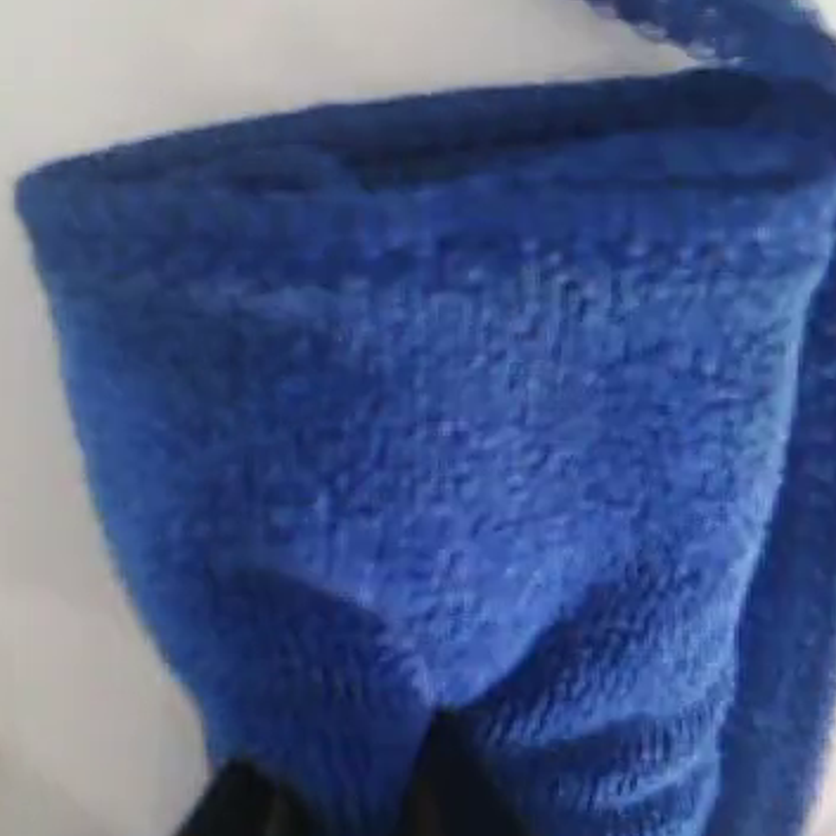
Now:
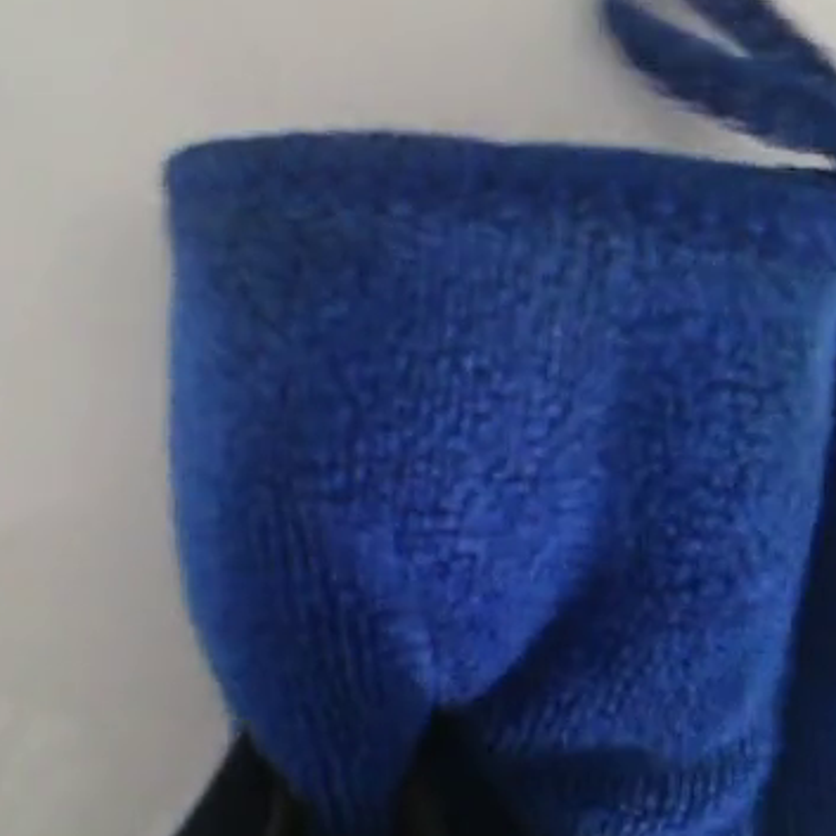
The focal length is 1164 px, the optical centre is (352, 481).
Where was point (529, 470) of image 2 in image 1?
moved
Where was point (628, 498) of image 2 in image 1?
moved
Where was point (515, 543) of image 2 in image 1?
moved
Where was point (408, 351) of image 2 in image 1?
moved
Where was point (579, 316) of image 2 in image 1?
moved
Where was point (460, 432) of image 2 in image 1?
moved
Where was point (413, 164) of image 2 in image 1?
moved
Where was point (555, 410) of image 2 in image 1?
moved
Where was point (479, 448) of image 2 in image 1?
moved
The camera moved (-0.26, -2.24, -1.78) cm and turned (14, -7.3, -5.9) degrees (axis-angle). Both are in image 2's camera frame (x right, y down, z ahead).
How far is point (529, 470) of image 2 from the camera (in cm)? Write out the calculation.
In image 1: it moved, so can't triangulate
Depth ~ 11.2 cm
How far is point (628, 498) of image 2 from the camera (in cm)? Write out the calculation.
In image 1: it moved, so can't triangulate
Depth ~ 11.9 cm
